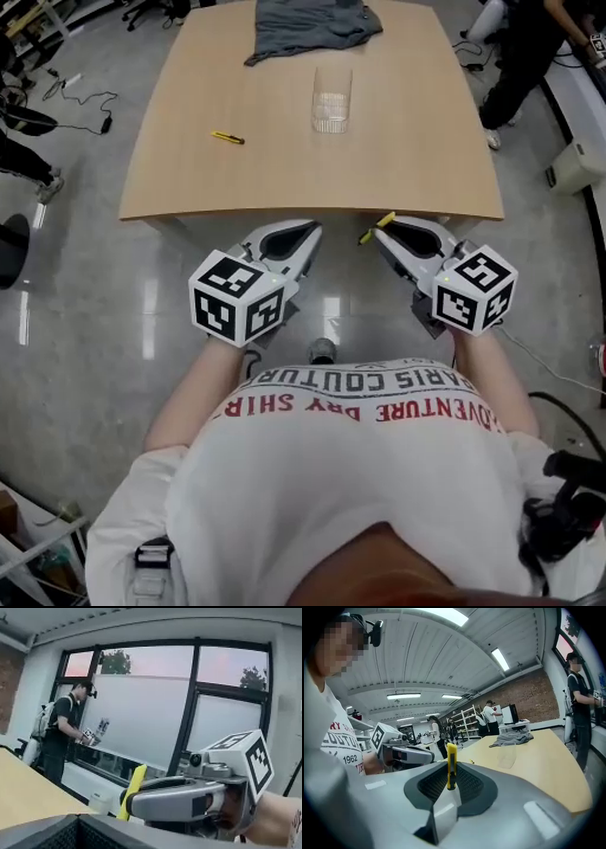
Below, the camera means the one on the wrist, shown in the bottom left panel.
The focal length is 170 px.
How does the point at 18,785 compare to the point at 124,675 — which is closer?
the point at 18,785

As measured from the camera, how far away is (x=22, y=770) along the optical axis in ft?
2.245

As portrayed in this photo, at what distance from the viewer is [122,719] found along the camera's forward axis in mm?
2572

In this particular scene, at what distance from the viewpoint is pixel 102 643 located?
2.865m

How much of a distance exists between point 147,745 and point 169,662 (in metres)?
1.238

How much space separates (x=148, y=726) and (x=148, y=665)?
93.9cm

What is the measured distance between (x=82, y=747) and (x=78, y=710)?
0.685m

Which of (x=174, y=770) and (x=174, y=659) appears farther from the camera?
(x=174, y=659)

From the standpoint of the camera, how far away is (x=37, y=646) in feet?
10.272

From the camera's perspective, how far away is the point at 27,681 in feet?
10.055

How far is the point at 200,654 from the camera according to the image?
2.374 metres

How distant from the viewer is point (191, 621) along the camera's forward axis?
2092 millimetres

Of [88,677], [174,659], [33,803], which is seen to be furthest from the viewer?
[88,677]

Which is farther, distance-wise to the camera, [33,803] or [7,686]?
[7,686]

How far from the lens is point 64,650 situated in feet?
10.428

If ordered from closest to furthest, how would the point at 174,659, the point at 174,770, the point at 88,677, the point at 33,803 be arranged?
the point at 33,803 → the point at 174,770 → the point at 174,659 → the point at 88,677

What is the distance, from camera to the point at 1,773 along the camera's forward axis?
55.1 cm

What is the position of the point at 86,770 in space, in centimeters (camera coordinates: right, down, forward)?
(-99.7, 70.4, 252.3)

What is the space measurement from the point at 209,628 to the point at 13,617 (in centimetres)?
345.7

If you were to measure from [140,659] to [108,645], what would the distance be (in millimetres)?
743

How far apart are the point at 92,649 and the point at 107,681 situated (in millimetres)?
852

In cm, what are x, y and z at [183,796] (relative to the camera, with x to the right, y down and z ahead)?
(3.4, 6.6, 16.8)

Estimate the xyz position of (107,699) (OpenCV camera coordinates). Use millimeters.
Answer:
(-683, -492, 2699)
